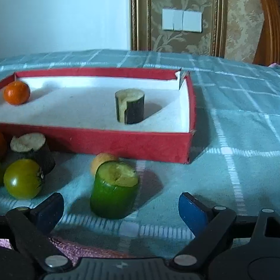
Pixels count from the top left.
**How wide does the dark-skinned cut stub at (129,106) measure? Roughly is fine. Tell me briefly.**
Looks like 34 millimeters.

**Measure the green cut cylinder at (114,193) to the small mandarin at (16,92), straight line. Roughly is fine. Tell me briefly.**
Roughly 258 millimeters.

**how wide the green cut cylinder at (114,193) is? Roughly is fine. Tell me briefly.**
Around 33 millimeters across.

